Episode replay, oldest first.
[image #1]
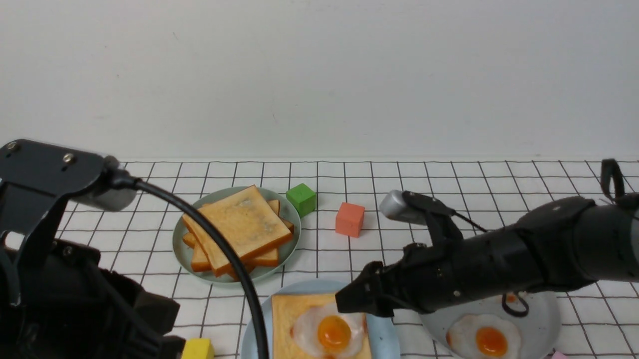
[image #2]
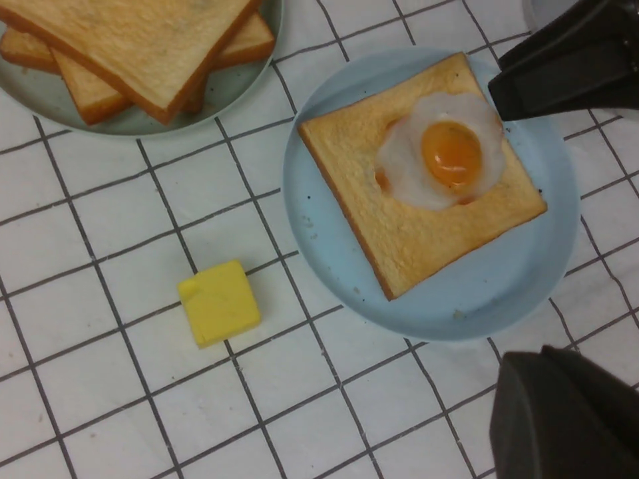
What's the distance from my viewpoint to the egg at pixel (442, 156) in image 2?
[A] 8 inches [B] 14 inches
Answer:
[B]
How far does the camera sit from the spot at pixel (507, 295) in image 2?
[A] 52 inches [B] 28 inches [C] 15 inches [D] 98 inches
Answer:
[C]
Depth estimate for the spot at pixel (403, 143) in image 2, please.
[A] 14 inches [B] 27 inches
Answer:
[A]
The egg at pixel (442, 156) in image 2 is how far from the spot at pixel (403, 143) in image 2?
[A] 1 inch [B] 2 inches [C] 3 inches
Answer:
[A]
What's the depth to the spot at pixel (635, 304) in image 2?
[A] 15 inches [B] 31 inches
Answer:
[A]
